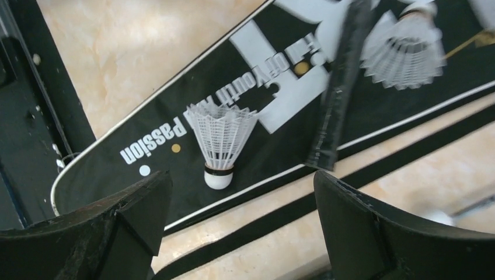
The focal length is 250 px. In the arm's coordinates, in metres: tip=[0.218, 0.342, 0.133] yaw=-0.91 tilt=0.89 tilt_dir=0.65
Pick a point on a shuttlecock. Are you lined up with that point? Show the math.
Shuttlecock: at (219, 140)
Spot straight below the gripper: (241, 165)
Offset right in the image ≈ -0.019 m
Offset up in the image ≈ 0.024 m
Image right, in the arm's axes = (cos(yaw), sin(yaw)) = (cos(-0.91), sin(-0.91)) = (0.614, -0.790)
Image up, in the arm's axes = (-sin(yaw), cos(yaw)) = (0.790, 0.614)
Move = offset right × image right + offset up × image up = -0.019 × (0.614, -0.790) + 0.024 × (0.790, 0.614) = (0.007, 0.030) m
Target = tip + move = (0.218, 0.342) + (0.007, 0.030) = (0.225, 0.372) m
Length of the move = √(0.007² + 0.030²) = 0.031 m
Lined up (within 0.02 m)? 0.031 ≥ 0.02, so no
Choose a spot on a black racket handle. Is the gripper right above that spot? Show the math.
Black racket handle: at (341, 87)
Spot straight below the gripper: (241, 165)
Offset right in the image ≈ 0.093 m
Offset up in the image ≈ 0.074 m
Image right, in the arm's axes = (cos(yaw), sin(yaw)) = (cos(-0.91), sin(-0.91)) = (0.614, -0.790)
Image up, in the arm's axes = (-sin(yaw), cos(yaw)) = (0.790, 0.614)
Move = offset right × image right + offset up × image up = 0.093 × (0.614, -0.790) + 0.074 × (0.790, 0.614) = (0.116, -0.028) m
Target = tip + move = (0.218, 0.342) + (0.116, -0.028) = (0.334, 0.314) m
Length of the move = √(0.116² + (-0.028)²) = 0.119 m
Lined up (within 0.02 m)? 0.119 ≥ 0.02, so no
